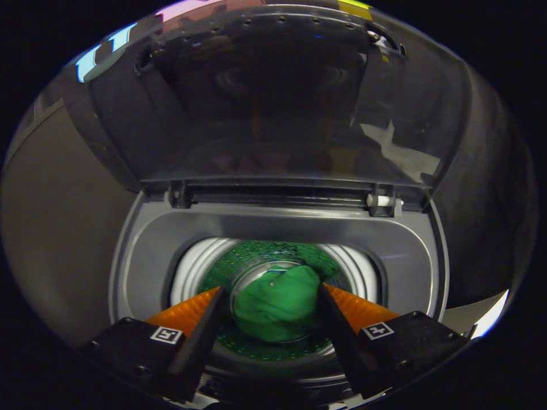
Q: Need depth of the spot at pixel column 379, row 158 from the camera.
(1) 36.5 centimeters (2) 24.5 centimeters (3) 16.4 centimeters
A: (3)
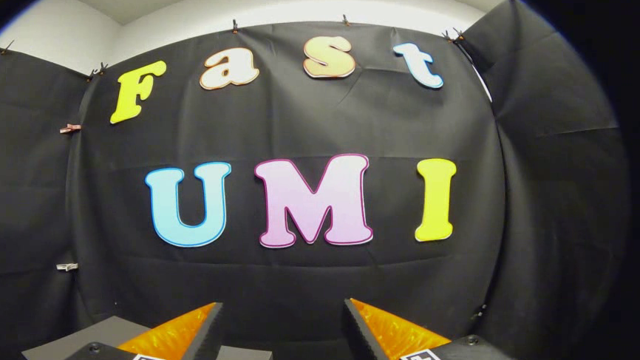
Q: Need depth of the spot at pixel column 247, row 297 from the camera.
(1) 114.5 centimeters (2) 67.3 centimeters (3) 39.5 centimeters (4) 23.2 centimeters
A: (2)
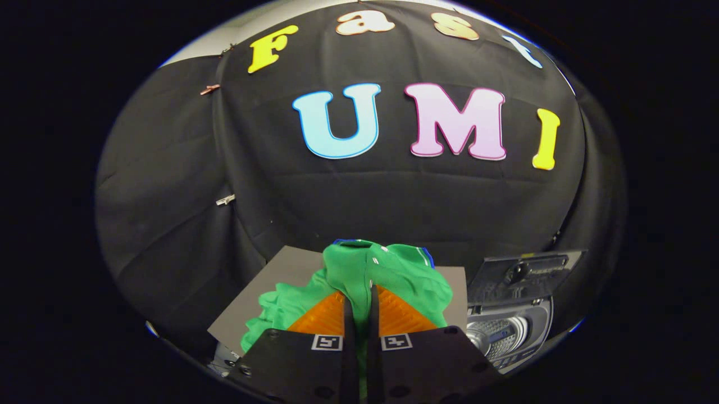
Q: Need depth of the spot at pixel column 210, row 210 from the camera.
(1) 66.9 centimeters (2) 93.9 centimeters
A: (1)
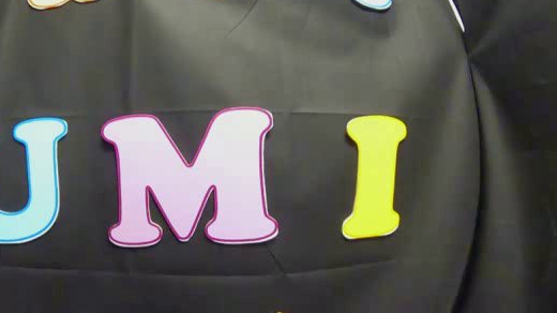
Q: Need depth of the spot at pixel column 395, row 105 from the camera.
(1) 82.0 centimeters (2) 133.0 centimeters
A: (1)
